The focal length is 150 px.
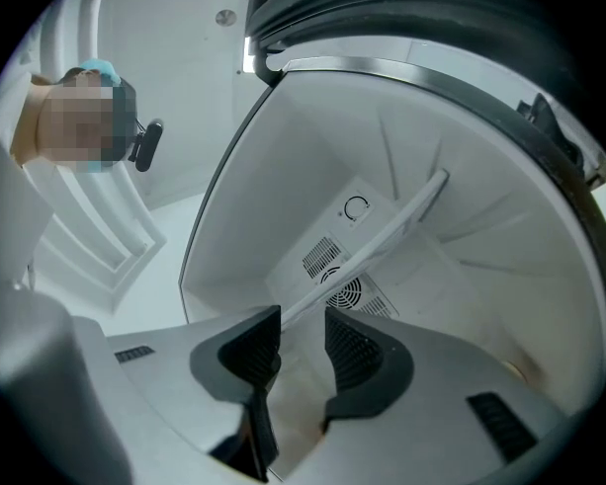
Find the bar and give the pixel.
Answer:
(381, 239)

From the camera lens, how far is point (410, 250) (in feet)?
0.654

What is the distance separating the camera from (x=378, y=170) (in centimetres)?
15.8

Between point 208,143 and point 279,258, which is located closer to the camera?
point 279,258

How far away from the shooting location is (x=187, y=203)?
115.9cm

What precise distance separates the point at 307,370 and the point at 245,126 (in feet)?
1.397

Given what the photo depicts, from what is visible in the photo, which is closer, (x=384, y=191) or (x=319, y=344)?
(x=384, y=191)

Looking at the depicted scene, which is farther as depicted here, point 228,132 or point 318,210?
point 228,132

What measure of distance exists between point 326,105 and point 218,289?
0.348 metres

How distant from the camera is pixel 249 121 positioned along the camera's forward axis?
12.4 cm

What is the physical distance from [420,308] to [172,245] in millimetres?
1326

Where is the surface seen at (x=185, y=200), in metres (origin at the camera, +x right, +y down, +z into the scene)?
(-1.137, -0.403, 1.197)

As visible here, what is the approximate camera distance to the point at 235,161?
0.141m

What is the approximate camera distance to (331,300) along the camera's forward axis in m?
0.266

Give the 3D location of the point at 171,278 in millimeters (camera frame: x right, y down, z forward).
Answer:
(-816, 228, 747)

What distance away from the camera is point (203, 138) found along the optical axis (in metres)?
1.366

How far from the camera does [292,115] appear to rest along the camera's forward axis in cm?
12.9

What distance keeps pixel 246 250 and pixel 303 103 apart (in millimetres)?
236
